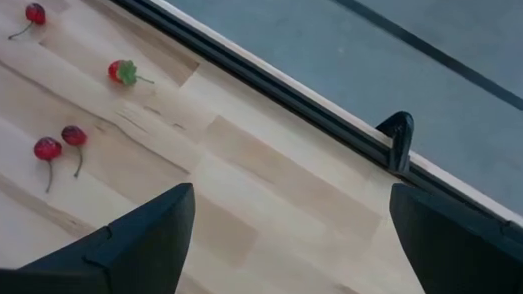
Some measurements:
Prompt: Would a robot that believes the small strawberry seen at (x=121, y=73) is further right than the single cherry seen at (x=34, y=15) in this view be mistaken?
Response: no

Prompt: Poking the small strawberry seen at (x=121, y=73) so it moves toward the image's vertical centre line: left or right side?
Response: left

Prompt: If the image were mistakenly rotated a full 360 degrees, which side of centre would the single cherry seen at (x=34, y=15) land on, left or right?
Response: left

